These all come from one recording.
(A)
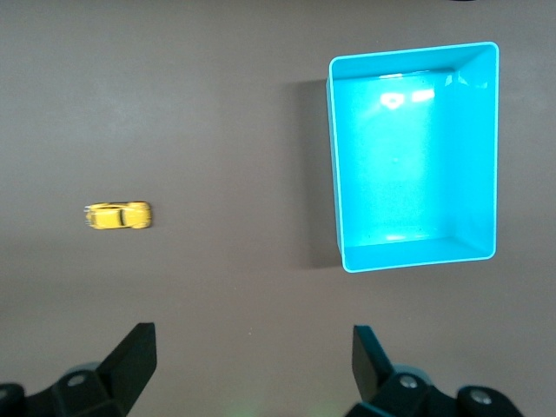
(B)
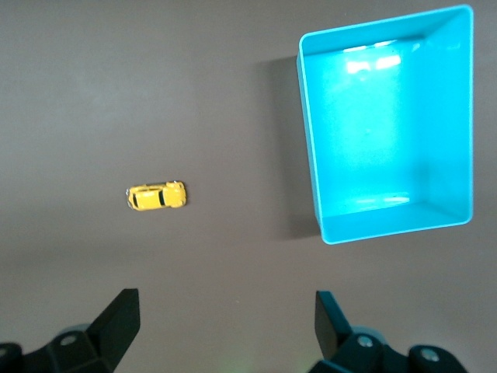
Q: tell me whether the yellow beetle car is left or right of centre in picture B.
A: left
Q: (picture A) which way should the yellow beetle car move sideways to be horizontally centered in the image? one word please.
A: right
